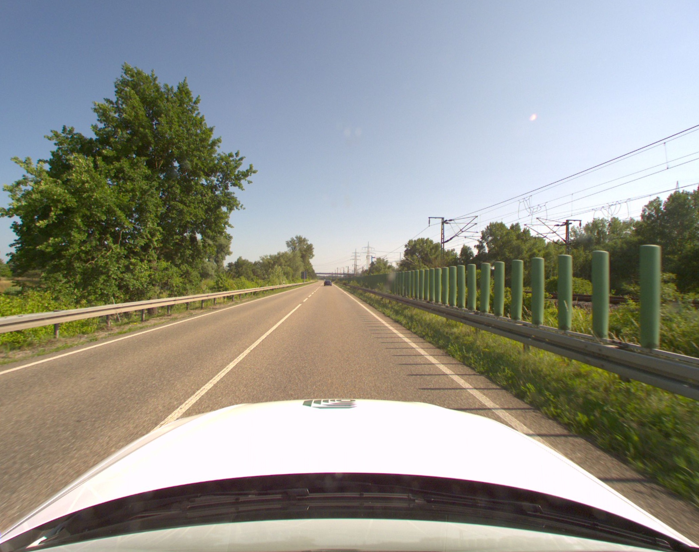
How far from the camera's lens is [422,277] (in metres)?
13.4

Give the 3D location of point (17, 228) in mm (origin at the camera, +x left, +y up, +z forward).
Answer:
(15099, 2121, 13532)

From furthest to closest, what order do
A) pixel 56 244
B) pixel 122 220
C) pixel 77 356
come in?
pixel 122 220
pixel 56 244
pixel 77 356

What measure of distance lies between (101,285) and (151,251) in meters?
4.85

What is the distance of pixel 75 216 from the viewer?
12.3 meters

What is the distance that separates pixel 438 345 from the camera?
7.42 meters

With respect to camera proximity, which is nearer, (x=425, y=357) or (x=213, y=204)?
(x=425, y=357)

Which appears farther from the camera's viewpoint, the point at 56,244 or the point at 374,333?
the point at 56,244

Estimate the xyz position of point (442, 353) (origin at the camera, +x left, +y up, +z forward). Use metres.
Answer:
(-1.81, -1.53, 6.54)

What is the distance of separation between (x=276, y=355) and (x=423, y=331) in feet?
14.0

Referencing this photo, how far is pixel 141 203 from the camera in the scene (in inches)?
531

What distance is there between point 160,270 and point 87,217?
389cm

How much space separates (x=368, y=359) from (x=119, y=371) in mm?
4268

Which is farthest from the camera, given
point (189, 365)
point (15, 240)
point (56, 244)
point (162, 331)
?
point (15, 240)

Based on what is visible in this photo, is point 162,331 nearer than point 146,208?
Yes

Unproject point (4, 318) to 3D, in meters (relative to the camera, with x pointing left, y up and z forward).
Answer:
(7.70, -0.94, 6.60)

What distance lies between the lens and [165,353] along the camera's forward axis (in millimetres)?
6417

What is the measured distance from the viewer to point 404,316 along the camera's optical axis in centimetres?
1184

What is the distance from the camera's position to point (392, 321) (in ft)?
38.3

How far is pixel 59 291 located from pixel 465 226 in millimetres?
32927

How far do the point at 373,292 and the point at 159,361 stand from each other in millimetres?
19742

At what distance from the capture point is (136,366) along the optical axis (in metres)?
5.38

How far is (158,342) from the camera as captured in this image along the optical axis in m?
7.53
